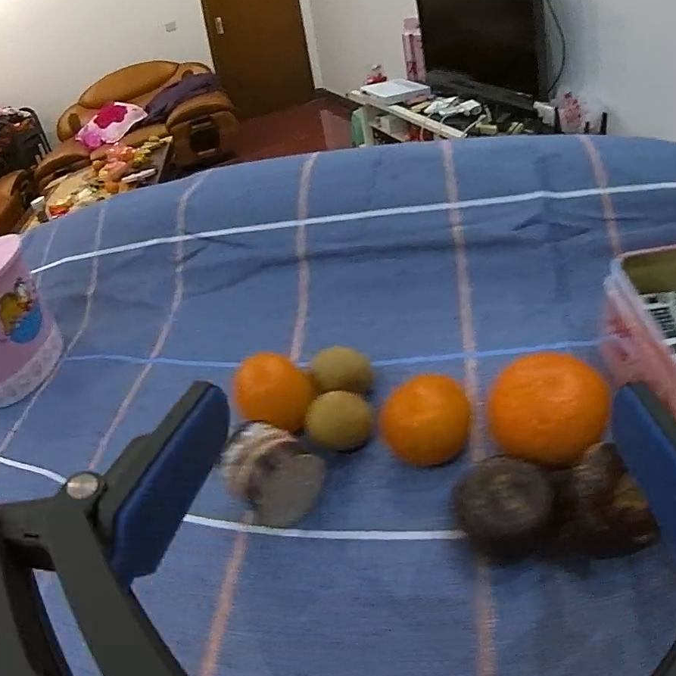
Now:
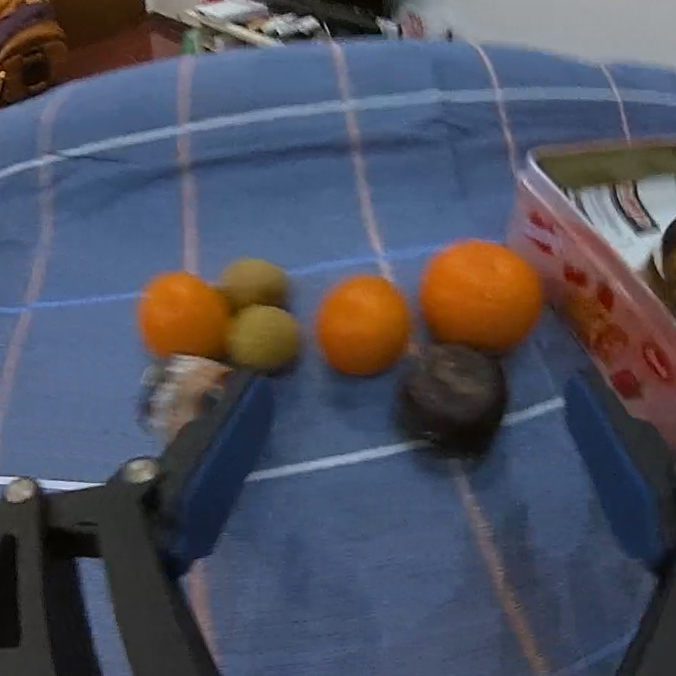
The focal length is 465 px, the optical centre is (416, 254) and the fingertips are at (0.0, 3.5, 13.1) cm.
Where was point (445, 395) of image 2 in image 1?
[490, 505]
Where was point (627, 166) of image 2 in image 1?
out of view
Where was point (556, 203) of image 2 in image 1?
[634, 314]
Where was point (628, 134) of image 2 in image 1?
out of view
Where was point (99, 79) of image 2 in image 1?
[233, 170]
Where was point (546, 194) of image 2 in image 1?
[625, 304]
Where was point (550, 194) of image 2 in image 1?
[628, 304]
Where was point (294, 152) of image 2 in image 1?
[398, 250]
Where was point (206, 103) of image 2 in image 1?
[325, 199]
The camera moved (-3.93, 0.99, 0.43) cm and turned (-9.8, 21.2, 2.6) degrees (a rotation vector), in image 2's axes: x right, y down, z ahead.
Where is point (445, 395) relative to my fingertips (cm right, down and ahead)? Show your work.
Same point in image 1: (490, 505)
Lens distortion: noticeable, but triangulation still works here
Corrected for the turn = (490, 505) rotated by (9.8, -21.2, -2.6) degrees = (325, 411)
Shift in x = 325 - 445 = -120 px
Pixels from centre = 325 - 416 = -91 px
Depth = (focal length * move right - pixels from centre * move ahead) / shift = (465 * (-3.93) - (-91) * 0.43) / (-120) = (-1827.45 - (-39.13)) / (-120) = -1788.32 / (-120) = 14.9 cm
Right of the camera ≈ 1.0 cm
Down from the camera ≈ 4.7 cm
Offset = (right, down, depth) - fingertips = (1.0, 4.7, 14.9) - (0.0, 3.5, 13.1) = (1.0, 1.2, 1.8) cm
Between the fingers? maybe
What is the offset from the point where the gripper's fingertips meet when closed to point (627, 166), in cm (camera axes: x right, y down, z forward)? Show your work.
Same point in image 1: out of view, so can't triangulate
Depth by eye ≈ 24.9 cm
Right of the camera ≈ 12.3 cm
Down from the camera ≈ -5.2 cm
Offset = (right, down, depth) - fingertips = (12.3, -5.2, 24.9) - (0.0, 3.5, 13.1) = (12.3, -8.7, 11.8) cm
Between the fingers? no
